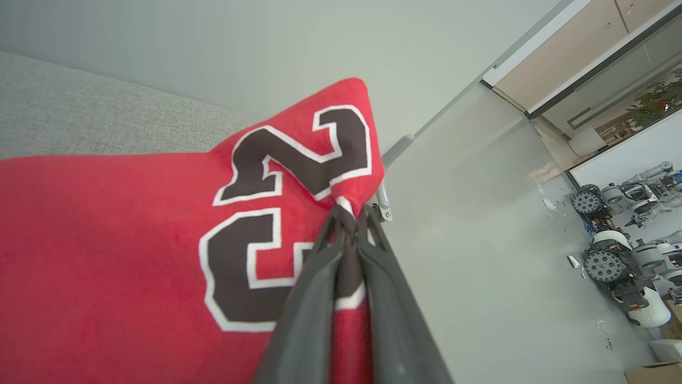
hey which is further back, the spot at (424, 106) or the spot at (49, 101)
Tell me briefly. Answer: The spot at (424, 106) is the farther one.
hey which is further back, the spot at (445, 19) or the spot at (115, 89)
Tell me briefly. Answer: The spot at (445, 19) is the farther one.
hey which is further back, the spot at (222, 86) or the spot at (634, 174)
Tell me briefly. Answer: The spot at (634, 174) is the farther one.
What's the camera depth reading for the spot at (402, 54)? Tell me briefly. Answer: Estimated at 55.7 cm.
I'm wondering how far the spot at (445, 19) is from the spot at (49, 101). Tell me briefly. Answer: It's about 59.4 cm.
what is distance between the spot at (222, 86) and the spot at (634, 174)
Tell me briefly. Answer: approx 408.3 cm
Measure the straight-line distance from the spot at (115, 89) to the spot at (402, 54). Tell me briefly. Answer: About 51.2 cm, straight-line.
